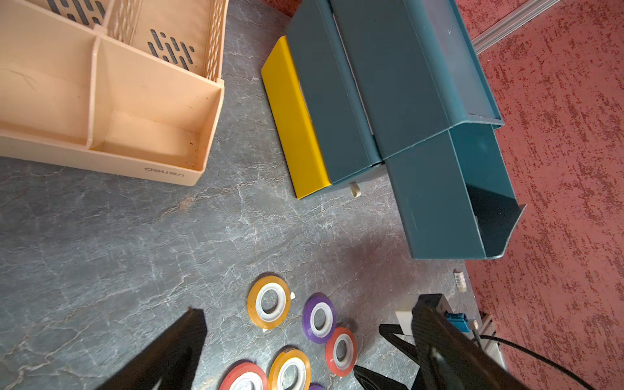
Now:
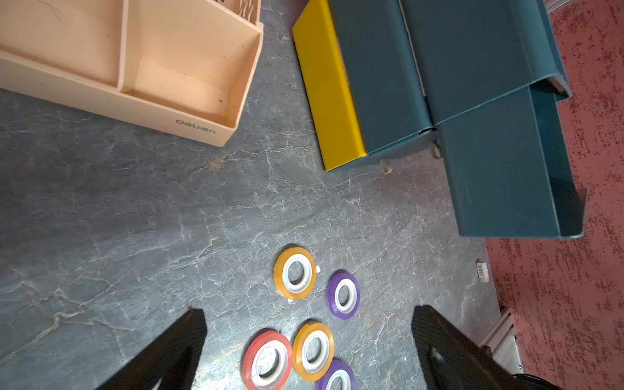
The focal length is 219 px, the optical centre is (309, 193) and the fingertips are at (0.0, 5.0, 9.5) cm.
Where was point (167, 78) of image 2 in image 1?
[137, 126]
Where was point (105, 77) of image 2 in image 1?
[75, 135]
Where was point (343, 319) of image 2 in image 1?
[319, 344]
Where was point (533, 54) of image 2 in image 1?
[448, 104]
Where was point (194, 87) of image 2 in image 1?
[164, 133]
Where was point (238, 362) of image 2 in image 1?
out of view
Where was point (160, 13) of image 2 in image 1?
[128, 76]
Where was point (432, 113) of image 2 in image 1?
[380, 149]
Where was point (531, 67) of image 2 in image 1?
[447, 116]
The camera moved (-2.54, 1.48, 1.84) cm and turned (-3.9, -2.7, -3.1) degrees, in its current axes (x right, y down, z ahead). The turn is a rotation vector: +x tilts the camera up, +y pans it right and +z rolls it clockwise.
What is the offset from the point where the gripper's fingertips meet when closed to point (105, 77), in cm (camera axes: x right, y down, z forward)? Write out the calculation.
In image 1: (75, 135)
Lens distortion: small, but non-square pixels can throw off triangulation
Estimated depth ≈ 16.0 cm
Right of the camera ≈ -15.0 cm
Down from the camera ≈ -8.0 cm
Offset = (right, down, depth) - fingertips = (-15.0, -8.0, 16.0) - (0.0, 5.0, 9.5) = (-15.0, -13.0, 6.5) cm
Between the fingers? no
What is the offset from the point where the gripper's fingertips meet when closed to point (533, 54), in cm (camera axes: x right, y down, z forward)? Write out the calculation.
In image 1: (448, 104)
Lens distortion: small
Corrected for the turn = (448, 104) rotated by (3.9, 2.7, 3.1) degrees = (473, 91)
Shift in x = 473 - 533 = -60 px
Pixels from centre = 473 - 309 = 164 px
Depth = (focal length × move right - pixels from centre × move ahead) / shift = (219 × (-2.54) - 164 × 1.84) / (-60) = (-556.26 - 301.76) / (-60) = -858.02 / (-60) = 14.3 cm
Right of the camera ≈ 14.7 cm
Down from the camera ≈ -8.6 cm
Offset = (right, down, depth) - fingertips = (14.7, -8.6, 14.3) - (0.0, 5.0, 9.5) = (14.7, -13.6, 4.8) cm
Between the fingers? no
